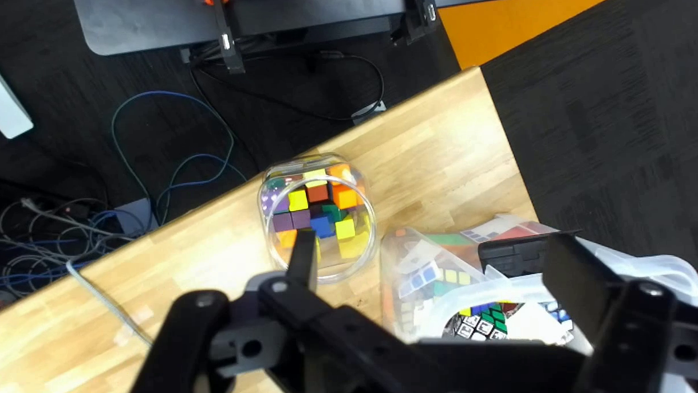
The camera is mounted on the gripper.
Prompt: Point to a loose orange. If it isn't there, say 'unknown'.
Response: unknown

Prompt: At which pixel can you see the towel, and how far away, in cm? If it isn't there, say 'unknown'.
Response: unknown

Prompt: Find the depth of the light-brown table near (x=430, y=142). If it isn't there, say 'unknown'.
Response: ~64.9 centimeters

